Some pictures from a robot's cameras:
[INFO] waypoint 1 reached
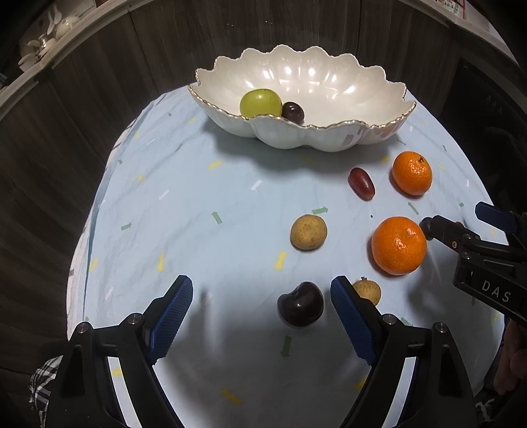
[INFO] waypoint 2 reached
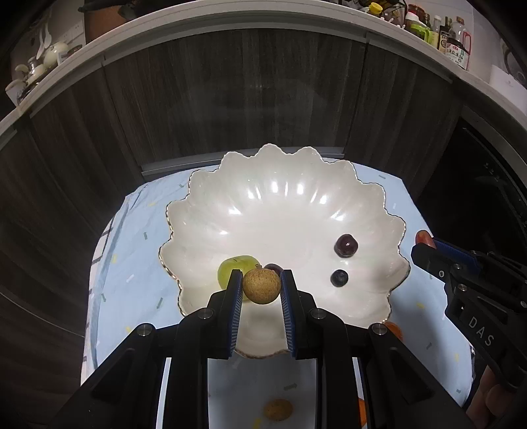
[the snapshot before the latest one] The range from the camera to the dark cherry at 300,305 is 11.3 cm.
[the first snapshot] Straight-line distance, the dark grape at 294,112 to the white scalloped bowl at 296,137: 8.2 cm.
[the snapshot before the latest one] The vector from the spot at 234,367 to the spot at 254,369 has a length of 1.4 cm.
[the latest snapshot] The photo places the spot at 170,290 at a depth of 22.5 cm.
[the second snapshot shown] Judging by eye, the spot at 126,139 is 40.3 cm from the camera.
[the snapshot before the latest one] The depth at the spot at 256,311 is 13.2 cm.
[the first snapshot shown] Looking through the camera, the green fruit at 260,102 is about 18.7 cm away.
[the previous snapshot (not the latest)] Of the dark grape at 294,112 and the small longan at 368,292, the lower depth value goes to the small longan.
